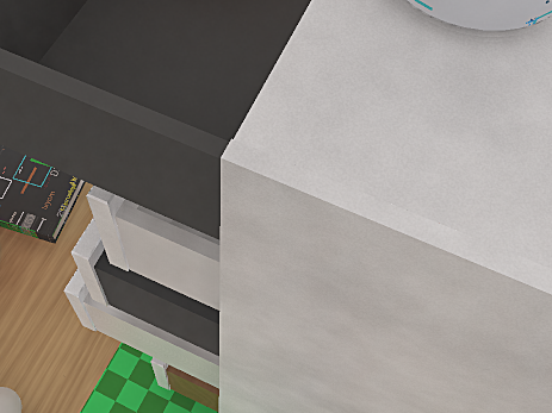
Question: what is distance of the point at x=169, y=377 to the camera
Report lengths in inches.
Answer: 24.2 inches

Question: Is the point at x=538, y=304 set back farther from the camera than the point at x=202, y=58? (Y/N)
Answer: N

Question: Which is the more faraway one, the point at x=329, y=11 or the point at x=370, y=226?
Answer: The point at x=329, y=11

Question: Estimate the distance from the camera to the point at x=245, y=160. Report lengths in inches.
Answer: 8.6 inches

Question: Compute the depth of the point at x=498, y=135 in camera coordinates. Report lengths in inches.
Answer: 9.1 inches

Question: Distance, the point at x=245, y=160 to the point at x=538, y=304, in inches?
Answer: 3.9 inches

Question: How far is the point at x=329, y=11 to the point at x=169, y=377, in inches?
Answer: 17.3 inches

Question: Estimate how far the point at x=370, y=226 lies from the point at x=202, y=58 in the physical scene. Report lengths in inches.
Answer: 6.8 inches

